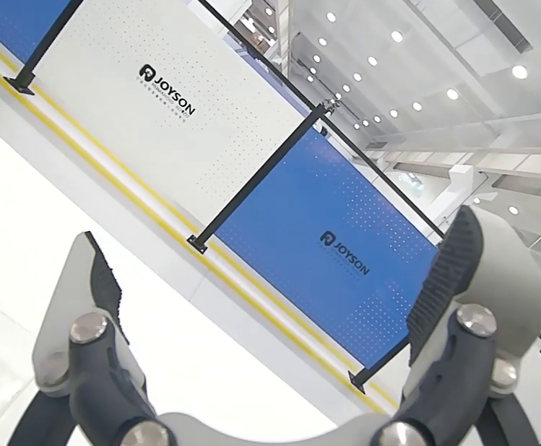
the spot at pixel (56, 366) camera depth: 0.08 m
camera-to-spot at pixel (374, 206) distance: 2.08 m
the spot at pixel (133, 99) distance from lens: 1.64 m
sensor-to-spot at pixel (206, 129) distance: 1.70 m
camera-to-spot at pixel (482, 138) distance: 6.50 m
the spot at pixel (193, 38) distance from lens: 1.54 m
depth reading for the spot at pixel (449, 27): 4.95 m
Euclidean distance the spot at pixel (482, 138) to the spot at pixel (133, 99): 6.85 m
